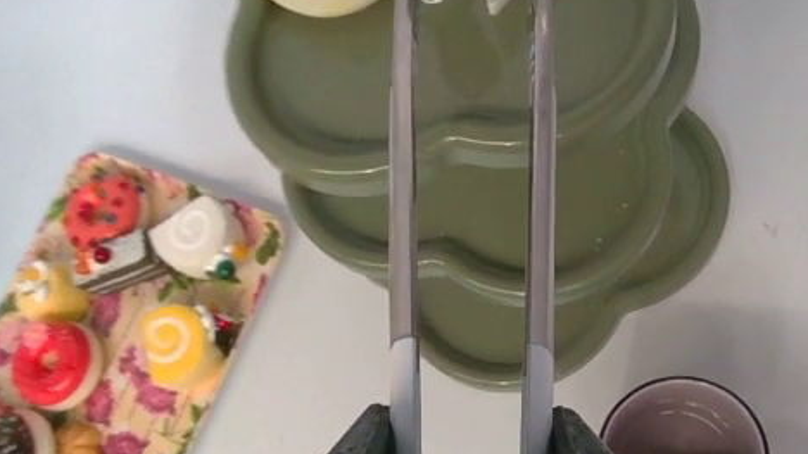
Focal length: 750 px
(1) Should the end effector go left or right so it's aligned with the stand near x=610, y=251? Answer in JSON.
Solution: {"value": "right"}
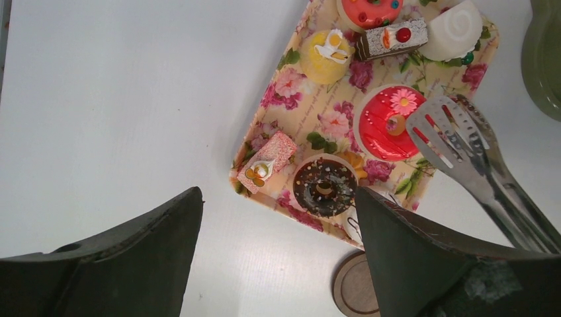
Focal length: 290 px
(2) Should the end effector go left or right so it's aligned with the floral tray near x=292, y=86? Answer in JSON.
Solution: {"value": "right"}
